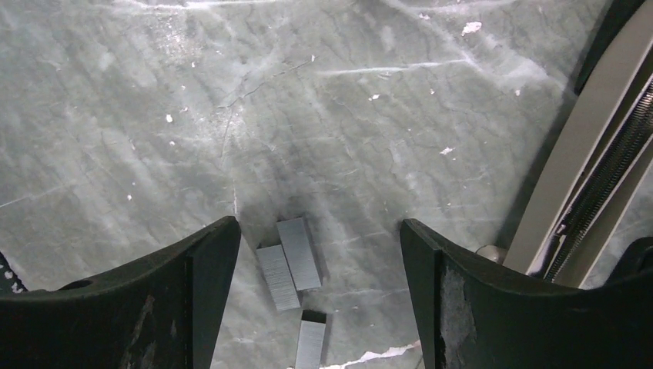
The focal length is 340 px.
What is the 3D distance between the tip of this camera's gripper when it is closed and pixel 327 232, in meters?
0.009

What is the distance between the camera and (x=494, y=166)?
143 millimetres

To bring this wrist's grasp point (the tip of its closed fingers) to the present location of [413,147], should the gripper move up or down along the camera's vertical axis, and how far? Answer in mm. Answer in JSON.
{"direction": "up", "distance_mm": 34}

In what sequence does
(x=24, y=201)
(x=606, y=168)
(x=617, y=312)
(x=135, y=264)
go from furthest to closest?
(x=24, y=201) → (x=606, y=168) → (x=135, y=264) → (x=617, y=312)

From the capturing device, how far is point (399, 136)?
14.2cm

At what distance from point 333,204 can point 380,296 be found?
5.3 cm

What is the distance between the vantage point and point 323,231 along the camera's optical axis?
156 mm

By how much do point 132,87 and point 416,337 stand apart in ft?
0.585

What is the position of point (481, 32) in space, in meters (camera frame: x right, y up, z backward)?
(0.058, 0.058, -0.128)

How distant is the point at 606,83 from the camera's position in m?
0.115

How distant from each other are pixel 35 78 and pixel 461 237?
7.92 inches

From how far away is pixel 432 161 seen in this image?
14.4 centimetres

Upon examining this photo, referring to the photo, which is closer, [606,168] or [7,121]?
[606,168]

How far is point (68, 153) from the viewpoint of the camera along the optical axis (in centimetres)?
15.2

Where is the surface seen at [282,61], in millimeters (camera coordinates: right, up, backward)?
(-20, 50, -136)

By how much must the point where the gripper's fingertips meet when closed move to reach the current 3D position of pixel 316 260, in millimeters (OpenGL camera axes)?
(-2, -18, -7)

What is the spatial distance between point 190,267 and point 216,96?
0.245 feet

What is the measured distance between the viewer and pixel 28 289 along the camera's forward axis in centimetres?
17.5

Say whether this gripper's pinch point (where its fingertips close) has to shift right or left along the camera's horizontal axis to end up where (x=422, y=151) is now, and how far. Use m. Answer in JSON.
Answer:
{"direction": "right", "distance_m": 0.044}

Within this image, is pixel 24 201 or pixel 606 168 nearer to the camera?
pixel 606 168

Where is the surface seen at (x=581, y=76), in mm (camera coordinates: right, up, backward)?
(98, 42, -130)

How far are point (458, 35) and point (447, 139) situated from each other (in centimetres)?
4.1

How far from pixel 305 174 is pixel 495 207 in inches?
3.38

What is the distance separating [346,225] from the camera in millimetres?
155

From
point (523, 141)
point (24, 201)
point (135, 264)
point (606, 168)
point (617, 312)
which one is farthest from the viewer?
point (24, 201)

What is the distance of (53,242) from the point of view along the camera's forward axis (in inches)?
6.55

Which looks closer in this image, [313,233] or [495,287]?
[495,287]
